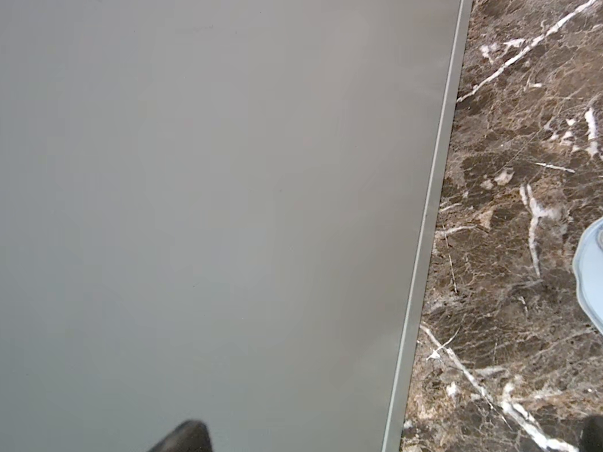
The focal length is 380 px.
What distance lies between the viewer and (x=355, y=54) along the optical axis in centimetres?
25.7

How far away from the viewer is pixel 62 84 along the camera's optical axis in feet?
0.50

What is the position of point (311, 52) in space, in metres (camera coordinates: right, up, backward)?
(0.008, 0.096, -0.230)

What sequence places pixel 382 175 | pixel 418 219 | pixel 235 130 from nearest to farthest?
pixel 235 130
pixel 382 175
pixel 418 219

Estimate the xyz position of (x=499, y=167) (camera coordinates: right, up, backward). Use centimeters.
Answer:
(16.6, 4.6, -29.3)

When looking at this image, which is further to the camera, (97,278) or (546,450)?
(546,450)

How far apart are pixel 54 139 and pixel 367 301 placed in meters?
0.18

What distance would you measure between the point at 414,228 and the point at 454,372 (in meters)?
0.11

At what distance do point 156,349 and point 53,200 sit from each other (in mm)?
63

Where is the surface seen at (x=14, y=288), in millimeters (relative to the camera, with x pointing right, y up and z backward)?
(-85, -18, -144)

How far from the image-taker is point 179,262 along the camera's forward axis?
7.02 inches

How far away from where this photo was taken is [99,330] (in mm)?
159

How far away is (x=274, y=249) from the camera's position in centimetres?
21.1

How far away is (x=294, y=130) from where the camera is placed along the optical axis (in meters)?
0.22

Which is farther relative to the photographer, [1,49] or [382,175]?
[382,175]

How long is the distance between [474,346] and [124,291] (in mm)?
222

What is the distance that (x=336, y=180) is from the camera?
244 mm

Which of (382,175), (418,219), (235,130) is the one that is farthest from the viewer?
(418,219)

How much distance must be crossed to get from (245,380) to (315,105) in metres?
0.15

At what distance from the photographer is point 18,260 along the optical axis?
145 mm

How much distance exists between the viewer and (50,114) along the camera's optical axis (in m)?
0.15

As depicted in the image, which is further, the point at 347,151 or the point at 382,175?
the point at 382,175

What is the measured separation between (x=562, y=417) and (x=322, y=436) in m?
0.15
